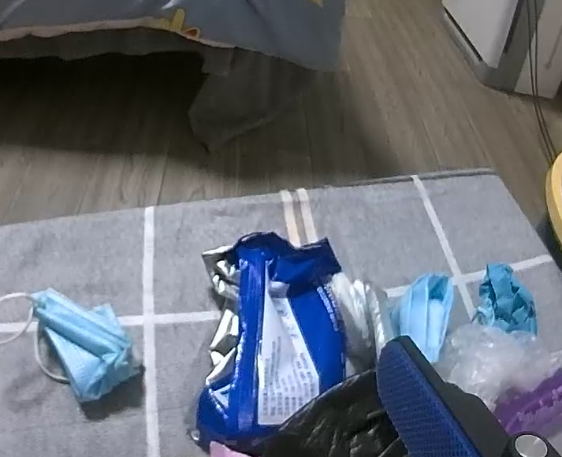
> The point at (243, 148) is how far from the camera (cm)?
81.3 cm
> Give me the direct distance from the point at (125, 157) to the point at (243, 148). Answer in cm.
20.0 cm
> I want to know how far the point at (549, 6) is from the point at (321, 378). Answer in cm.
104.3 cm
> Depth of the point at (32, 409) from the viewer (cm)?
27.1 cm
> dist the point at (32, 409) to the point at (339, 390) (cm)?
19.6 cm
